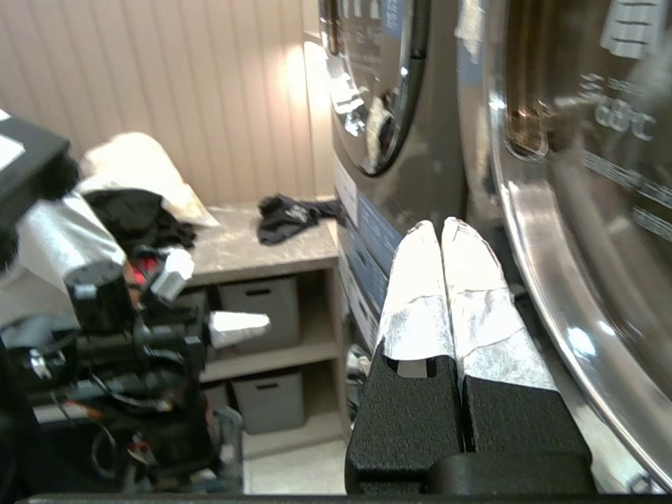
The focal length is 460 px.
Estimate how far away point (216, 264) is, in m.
1.33
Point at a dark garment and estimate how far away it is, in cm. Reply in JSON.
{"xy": [140, 225], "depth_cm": 121.1}
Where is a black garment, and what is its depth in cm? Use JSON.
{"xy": [290, 215], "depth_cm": 146.1}
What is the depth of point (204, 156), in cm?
155.8
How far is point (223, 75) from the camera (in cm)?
146.1
